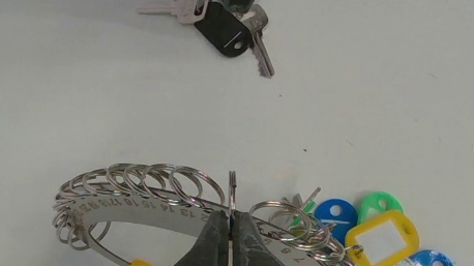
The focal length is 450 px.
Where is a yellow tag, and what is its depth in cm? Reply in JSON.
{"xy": [387, 238], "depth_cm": 20.0}
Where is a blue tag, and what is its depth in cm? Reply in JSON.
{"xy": [430, 259], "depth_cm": 20.4}
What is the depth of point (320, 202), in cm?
22.9
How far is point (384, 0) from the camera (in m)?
0.258
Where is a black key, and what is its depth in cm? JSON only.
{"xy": [226, 32], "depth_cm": 27.3}
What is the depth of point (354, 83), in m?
0.246
